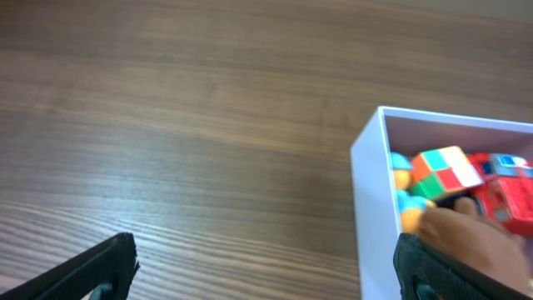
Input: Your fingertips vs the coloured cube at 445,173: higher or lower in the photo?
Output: Lower
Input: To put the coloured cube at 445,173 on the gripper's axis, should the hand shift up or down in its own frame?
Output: Down
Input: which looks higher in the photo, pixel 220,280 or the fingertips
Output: The fingertips
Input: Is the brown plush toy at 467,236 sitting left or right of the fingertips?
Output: Right
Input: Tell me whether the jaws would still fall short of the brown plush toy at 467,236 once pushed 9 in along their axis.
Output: No
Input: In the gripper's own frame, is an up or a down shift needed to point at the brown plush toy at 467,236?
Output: Down
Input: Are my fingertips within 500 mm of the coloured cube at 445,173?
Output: Yes
